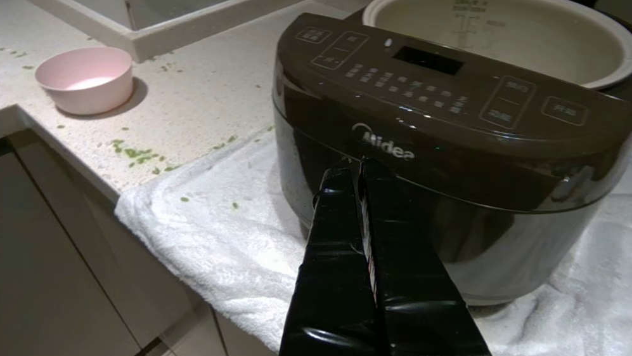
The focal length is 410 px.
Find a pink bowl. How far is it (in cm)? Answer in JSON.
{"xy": [83, 77], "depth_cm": 59.7}
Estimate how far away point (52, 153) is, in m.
0.64
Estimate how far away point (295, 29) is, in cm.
29.0
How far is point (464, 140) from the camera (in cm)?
21.2
